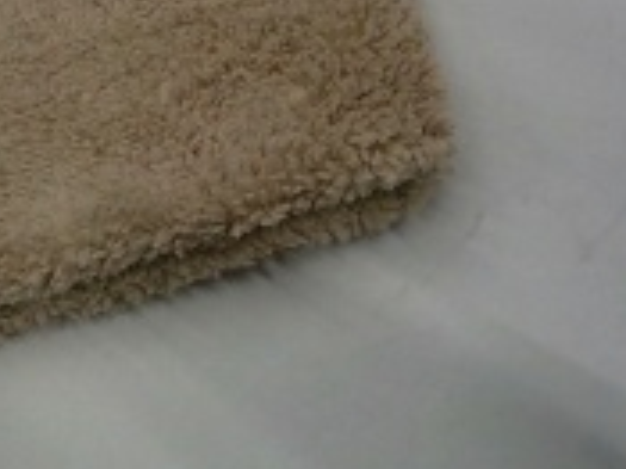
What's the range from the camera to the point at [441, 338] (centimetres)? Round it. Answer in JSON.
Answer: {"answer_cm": 14}
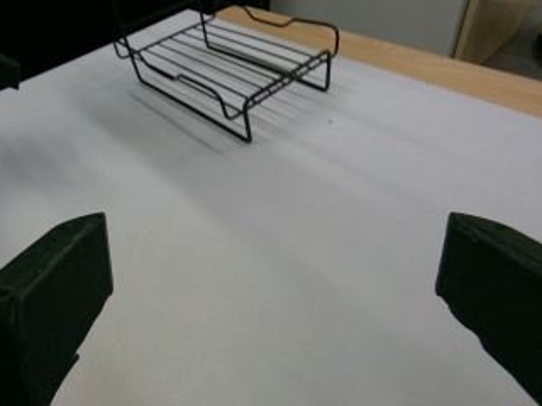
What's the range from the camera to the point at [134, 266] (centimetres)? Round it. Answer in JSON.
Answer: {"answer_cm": 24}
